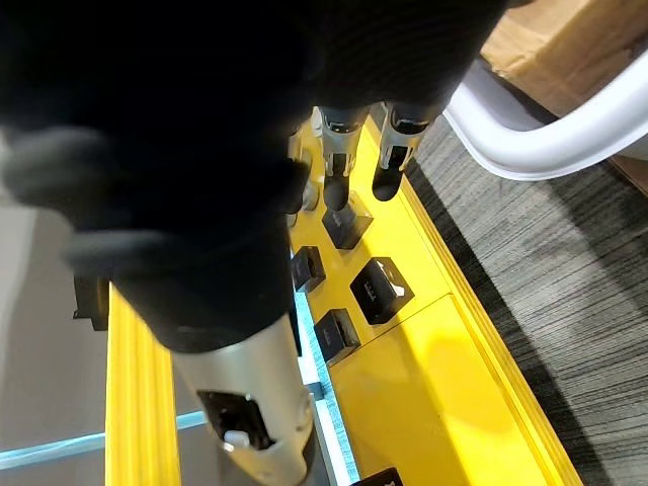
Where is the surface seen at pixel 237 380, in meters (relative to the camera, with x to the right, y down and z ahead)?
(-0.020, 0.032, 0.079)

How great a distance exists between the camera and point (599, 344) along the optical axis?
0.470 metres

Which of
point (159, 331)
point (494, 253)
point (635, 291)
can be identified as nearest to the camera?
point (159, 331)

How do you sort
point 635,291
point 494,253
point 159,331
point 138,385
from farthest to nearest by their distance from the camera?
point 494,253 → point 635,291 → point 138,385 → point 159,331

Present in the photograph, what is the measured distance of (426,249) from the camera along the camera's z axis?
578 millimetres

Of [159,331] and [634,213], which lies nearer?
[159,331]

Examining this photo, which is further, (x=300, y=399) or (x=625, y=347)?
(x=625, y=347)

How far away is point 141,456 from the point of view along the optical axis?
0.903ft

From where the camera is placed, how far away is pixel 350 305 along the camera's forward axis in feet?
2.330

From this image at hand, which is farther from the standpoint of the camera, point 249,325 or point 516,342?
point 516,342

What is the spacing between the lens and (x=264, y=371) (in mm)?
81

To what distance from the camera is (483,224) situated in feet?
2.055

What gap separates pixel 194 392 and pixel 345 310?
0.650 meters

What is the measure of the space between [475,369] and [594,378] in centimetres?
18.4

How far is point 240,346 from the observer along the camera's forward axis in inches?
2.95

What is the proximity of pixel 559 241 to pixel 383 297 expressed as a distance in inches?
12.18

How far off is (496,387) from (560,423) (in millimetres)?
170

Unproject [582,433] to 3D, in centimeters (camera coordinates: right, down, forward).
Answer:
(42.2, 28.6, 48.2)

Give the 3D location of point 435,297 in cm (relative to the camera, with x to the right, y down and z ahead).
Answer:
(21.4, 7.8, 54.9)

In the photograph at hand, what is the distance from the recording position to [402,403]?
1.848ft

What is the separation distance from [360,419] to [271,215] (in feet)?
2.261

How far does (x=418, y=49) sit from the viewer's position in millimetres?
60

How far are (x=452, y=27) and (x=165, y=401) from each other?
37.4cm
